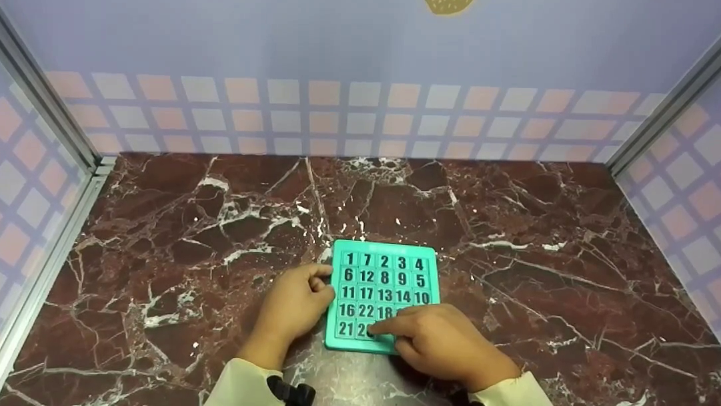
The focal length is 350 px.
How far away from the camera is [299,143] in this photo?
0.772m

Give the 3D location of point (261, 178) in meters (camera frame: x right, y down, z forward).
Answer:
(-0.210, -0.051, 0.730)

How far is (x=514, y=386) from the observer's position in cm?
42.1

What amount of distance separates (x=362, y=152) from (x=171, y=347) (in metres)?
0.530

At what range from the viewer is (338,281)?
59.0 centimetres

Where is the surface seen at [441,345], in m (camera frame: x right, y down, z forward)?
(0.105, 0.185, 0.454)

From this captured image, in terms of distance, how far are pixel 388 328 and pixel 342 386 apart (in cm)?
10.7

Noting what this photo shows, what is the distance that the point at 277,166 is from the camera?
760 mm

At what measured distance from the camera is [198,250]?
61.0cm

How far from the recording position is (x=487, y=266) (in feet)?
2.145

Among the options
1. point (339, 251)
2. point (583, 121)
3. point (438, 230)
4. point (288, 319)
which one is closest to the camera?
point (288, 319)

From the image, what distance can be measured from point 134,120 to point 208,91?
0.176m

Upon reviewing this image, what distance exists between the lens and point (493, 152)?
83.3 centimetres

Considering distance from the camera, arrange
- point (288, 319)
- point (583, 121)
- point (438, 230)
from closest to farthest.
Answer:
1. point (288, 319)
2. point (438, 230)
3. point (583, 121)

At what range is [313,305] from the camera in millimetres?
499

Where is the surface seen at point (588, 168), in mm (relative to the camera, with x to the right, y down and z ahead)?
(532, -79, 848)

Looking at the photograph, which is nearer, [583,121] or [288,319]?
[288,319]

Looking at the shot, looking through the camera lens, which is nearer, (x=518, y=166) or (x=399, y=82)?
(x=399, y=82)

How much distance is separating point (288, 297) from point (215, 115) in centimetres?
42.2

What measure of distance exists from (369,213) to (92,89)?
569 mm

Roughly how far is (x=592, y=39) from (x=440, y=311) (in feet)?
1.856

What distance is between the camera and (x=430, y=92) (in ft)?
2.294

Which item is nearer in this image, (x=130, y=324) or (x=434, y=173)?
(x=130, y=324)
